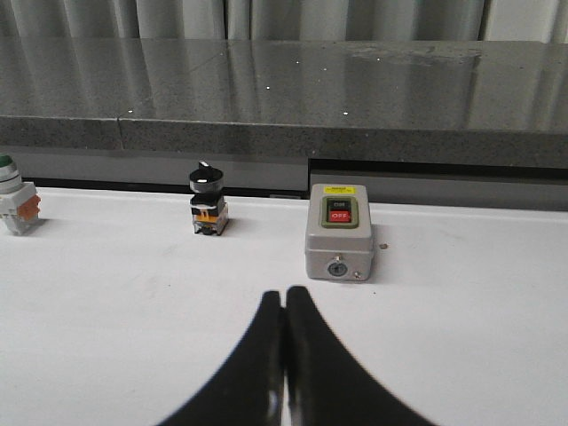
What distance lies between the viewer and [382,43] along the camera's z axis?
3.209ft

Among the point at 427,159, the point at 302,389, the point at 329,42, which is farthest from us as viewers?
the point at 329,42

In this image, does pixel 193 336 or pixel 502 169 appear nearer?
pixel 193 336

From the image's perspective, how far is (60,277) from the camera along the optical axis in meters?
0.41

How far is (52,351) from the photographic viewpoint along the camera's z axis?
0.33 m

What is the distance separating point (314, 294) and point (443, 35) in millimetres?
894

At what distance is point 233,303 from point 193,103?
0.984ft

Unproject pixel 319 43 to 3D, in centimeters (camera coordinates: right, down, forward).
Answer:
(7.5, -36.7, 99.7)

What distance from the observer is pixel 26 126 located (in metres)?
0.54

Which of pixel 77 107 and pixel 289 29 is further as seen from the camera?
pixel 289 29

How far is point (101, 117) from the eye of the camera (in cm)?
52.1

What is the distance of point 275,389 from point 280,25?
1085 mm

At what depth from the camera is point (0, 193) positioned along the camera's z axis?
44.7 centimetres

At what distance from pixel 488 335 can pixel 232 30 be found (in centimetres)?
91.0

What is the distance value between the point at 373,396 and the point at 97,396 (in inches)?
11.38

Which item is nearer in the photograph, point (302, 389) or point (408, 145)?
point (302, 389)

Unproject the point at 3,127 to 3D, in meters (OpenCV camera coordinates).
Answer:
(-0.351, -0.094, 0.542)

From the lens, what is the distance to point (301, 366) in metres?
0.08

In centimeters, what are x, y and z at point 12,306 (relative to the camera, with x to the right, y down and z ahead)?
(-23.5, 8.8, 37.5)

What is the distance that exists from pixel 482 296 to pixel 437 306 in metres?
0.04

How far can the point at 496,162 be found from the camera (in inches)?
18.64

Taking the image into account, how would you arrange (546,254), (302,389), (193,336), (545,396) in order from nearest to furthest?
(302,389)
(545,396)
(193,336)
(546,254)

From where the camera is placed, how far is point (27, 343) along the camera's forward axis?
13.37 inches
